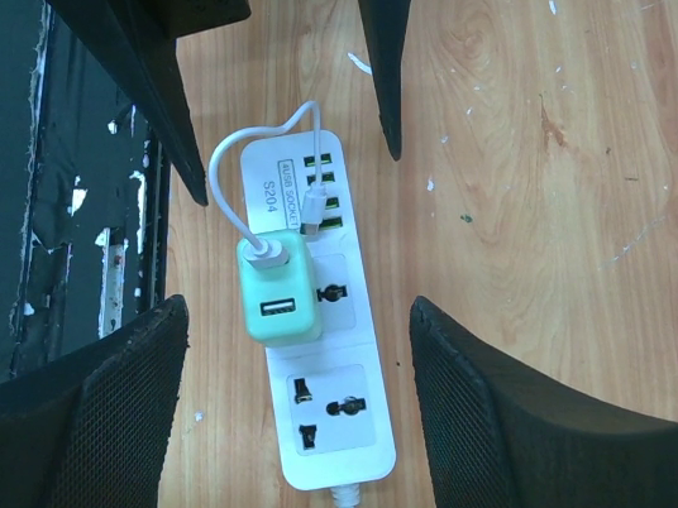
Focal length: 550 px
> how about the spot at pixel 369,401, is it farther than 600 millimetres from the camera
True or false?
false
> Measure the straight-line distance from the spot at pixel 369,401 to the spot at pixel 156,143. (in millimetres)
176
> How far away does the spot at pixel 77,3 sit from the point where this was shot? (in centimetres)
16.9
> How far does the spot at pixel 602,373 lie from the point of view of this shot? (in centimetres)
26.5
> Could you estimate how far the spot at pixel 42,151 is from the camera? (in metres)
0.287
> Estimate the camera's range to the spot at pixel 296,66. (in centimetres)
29.6
